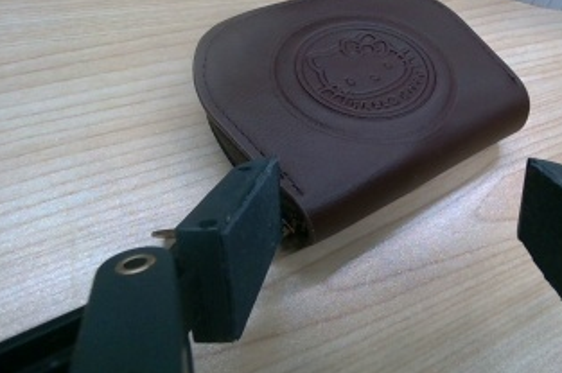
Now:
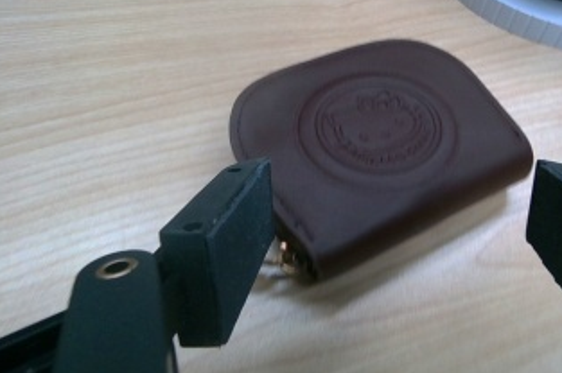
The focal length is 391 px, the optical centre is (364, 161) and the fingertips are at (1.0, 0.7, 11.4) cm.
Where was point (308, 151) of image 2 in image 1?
[288, 97]
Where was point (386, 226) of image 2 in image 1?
[384, 177]
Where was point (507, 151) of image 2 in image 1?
[504, 97]
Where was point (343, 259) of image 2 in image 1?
[339, 215]
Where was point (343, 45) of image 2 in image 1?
out of view
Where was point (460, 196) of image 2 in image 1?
[460, 143]
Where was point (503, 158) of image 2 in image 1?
[501, 104]
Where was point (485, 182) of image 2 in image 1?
[485, 128]
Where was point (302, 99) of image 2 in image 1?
[277, 42]
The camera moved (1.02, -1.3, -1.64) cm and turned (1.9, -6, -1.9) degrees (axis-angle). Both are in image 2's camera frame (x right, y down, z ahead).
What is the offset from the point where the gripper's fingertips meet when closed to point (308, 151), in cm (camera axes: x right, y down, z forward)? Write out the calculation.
Same point in image 1: (288, 97)
Lens distortion: small
Without the rotation = (288, 97) rotated by (-1.9, 6, 1.9) degrees = (332, 109)
Parallax in y = 109 − 151 = -42 px
Pixels from centre = 109 − 161 = -52 px
Depth = (focal length × move down − pixels from centre × move ahead) ÷ parallax = (391 × (-1.3) − (-52) × (-1.64)) ÷ (-42) = (-508.3 − 85.28) ÷ (-42) = -593.58 ÷ (-42) = 14.1 cm
Right of the camera = (x − centre x) × depth ÷ focal length = (308 − 364) × 14.1 ÷ 391 = -2.0 cm
Down from the camera = (y − centre y) × depth ÷ focal length = (151 − 161) × 14.1 ÷ 391 = -0.4 cm
From the fingertips = (right, down, depth) − fingertips = (-2.0, -0.4, 14.1) − (1.0, 0.7, 11.4) = (-3.0, -1.1, 2.7) cm
Would the fingertips close on that exact spot? no
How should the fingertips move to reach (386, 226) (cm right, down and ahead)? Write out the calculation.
Same point in image 1: (384, 177)
Lens distortion: small
Without the rotation = (384, 177) rotated by (-1.9, 6, 1.9) degrees = (425, 192)
Parallax in x = 425 − 386 = 39 px
Pixels from centre = 425 − 364 = 61 px
Depth = (focal length × move right − pixels from centre × move ahead) ÷ parallax = (391 × 1.02 − 61 × (-1.64)) ÷ 39 = (398.82 − (-100.04)) ÷ 39 = 498.86 ÷ 39 = 12.8 cm
Right of the camera = (x − centre x) × depth ÷ focal length = (386 − 364) × 12.8 ÷ 391 = 0.7 cm
Down from the camera = (y − centre y) × depth ÷ focal length = (226 − 161) × 12.8 ÷ 391 = 2.1 cm
From the fingertips = (right, down, depth) − fingertips = (0.7, 2.1, 12.8) − (1.0, 0.7, 11.4) = (-0.3, 1.4, 1.4) cm
Would the fingertips close on that exact spot? maybe
